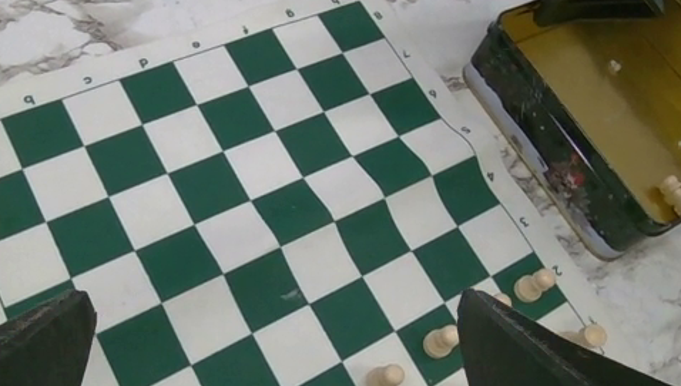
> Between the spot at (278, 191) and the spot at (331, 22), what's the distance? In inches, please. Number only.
5.7
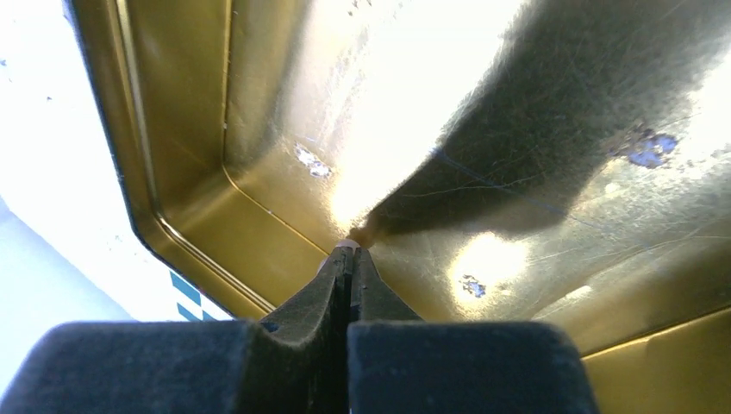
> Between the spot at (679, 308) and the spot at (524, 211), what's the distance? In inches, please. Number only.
2.0
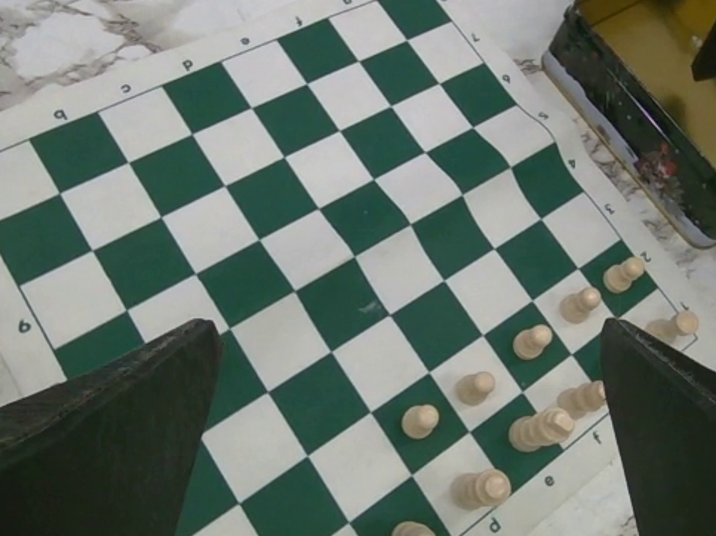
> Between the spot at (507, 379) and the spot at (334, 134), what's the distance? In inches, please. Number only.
6.8
